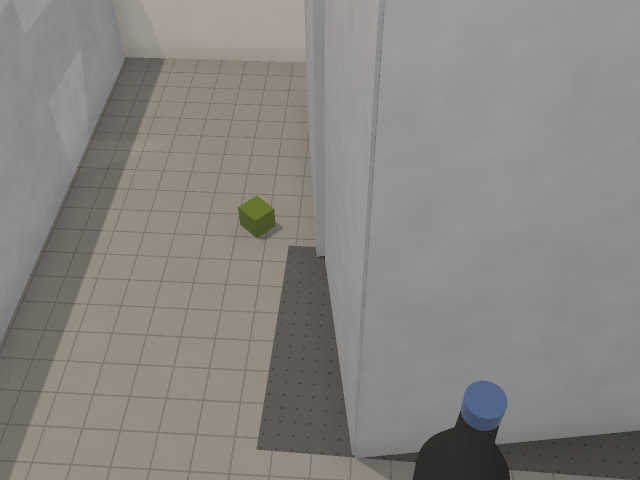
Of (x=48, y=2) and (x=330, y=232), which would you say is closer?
(x=330, y=232)

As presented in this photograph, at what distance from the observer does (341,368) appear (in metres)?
0.84

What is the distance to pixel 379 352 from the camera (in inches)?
25.09

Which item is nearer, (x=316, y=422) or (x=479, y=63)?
(x=479, y=63)

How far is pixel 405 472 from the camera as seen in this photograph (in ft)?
2.55

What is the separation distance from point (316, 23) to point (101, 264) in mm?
467

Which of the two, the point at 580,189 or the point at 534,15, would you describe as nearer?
the point at 534,15

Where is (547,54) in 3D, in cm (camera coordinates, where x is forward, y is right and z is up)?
(42.1, 13.4, 10.9)

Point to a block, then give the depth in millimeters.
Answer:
(256, 216), 989 millimeters

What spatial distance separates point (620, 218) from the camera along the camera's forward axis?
536mm

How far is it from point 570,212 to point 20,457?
63.5cm

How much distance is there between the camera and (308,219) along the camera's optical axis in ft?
3.40

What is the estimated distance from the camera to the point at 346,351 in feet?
2.49

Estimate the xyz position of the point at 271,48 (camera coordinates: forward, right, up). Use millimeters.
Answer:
(1289, -87, 345)

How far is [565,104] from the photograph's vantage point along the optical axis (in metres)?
0.45

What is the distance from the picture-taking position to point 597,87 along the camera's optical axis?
1.454 feet

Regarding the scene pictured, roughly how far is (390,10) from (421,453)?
362 millimetres

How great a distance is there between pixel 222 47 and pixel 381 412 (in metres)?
0.81
